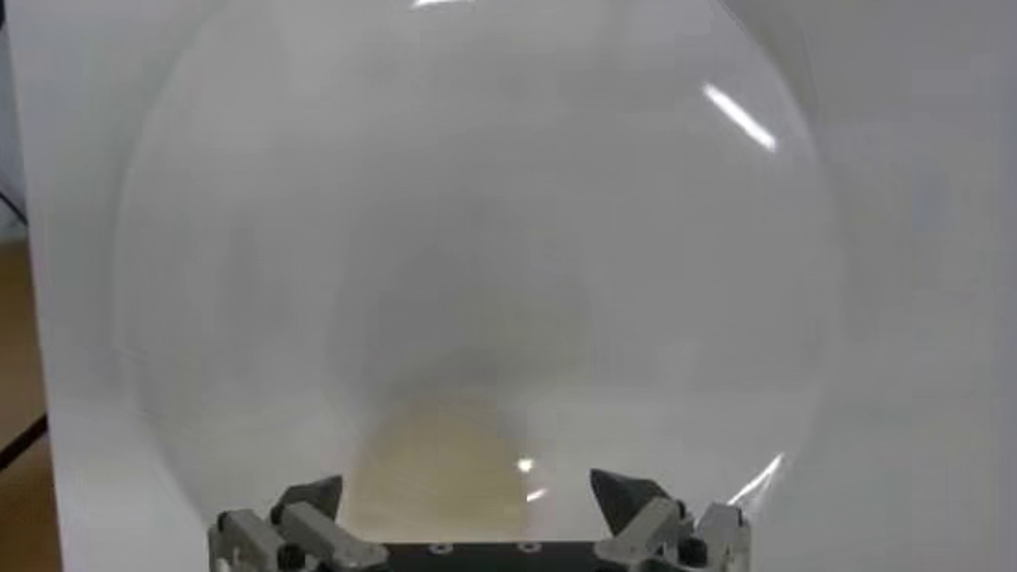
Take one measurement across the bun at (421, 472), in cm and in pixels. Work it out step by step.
Real span ≈ 8.0 cm
Endpoints: (348, 472), (522, 472)
Span in pixels = 522 − 348 = 174 px
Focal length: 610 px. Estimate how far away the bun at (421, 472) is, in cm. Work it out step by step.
Depth = focal length × real span ÷ span in pixels = 610 × 8.0 ÷ 174 = 28.0 cm
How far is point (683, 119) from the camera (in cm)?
27.4
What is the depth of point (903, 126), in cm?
30.1
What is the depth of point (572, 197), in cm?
27.6
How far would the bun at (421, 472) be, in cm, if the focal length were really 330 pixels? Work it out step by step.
Depth = focal length × real span ÷ span in pixels = 330 × 8.0 ÷ 174 = 15.2 cm
